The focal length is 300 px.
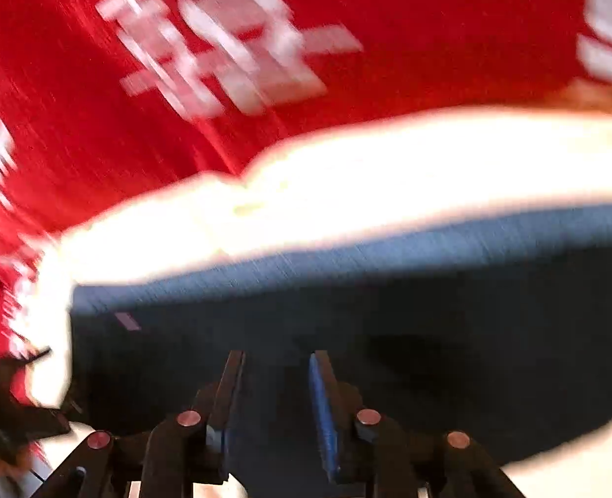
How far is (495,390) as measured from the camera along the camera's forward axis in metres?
0.152

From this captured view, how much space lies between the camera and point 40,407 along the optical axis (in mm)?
178

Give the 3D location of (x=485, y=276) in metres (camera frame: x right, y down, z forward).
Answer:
(0.118, 0.014, 0.174)

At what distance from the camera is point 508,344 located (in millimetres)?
157

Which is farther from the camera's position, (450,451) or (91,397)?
(91,397)

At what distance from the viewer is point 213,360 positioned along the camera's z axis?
22.1cm

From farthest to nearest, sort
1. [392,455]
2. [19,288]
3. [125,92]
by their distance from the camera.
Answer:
1. [19,288]
2. [125,92]
3. [392,455]

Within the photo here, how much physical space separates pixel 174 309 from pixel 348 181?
17.9cm

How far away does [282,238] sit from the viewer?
22.9cm

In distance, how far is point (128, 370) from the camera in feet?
0.811

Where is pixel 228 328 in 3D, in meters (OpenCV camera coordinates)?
(-0.060, 0.061, 0.224)

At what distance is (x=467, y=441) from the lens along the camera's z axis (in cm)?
6.1

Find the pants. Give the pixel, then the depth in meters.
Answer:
[432, 343], 0.176 meters

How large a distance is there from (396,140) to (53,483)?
25.4 cm

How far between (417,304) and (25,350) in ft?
1.447

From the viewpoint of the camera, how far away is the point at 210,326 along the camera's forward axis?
22.9cm

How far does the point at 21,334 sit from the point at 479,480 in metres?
0.684

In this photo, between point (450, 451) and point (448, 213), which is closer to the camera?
point (450, 451)
